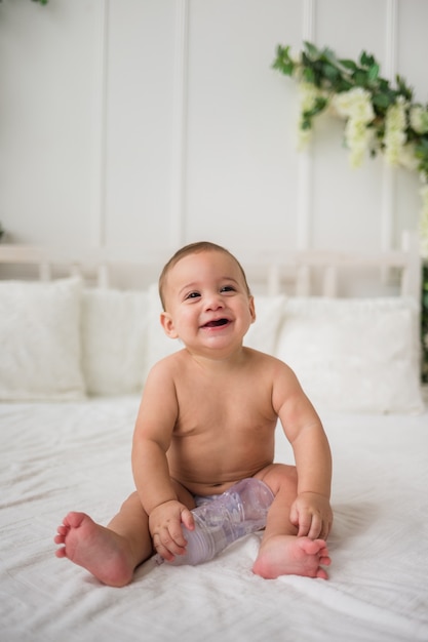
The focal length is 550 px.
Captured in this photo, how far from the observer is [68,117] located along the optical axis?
2.33 metres

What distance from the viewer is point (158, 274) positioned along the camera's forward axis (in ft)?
7.84

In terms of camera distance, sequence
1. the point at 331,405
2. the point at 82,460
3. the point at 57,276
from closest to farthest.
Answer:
the point at 82,460 → the point at 331,405 → the point at 57,276

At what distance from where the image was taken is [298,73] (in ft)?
7.82

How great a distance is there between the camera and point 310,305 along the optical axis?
2.04 metres

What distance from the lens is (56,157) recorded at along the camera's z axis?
233 centimetres

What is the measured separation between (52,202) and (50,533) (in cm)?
175

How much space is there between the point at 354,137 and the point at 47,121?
128cm

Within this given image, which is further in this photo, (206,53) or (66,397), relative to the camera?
(206,53)

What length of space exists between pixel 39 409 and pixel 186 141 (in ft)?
4.35

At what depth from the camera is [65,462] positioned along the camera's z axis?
1213mm

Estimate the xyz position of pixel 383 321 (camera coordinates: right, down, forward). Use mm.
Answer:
(586, 2, 1919)

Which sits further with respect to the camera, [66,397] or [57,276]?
[57,276]

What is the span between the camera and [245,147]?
95.1 inches

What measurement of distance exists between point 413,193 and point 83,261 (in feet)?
4.85

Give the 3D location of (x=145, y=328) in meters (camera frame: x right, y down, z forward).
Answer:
(-0.25, 0.03, 2.05)

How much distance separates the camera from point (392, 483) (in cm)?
110

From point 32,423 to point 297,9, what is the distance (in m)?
2.06

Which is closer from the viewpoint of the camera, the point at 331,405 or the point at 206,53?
the point at 331,405

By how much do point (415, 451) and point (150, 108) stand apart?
177cm

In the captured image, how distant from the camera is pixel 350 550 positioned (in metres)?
0.78

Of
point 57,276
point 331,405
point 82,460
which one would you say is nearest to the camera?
point 82,460

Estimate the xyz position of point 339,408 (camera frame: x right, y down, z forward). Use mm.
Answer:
(413, 289, 1828)
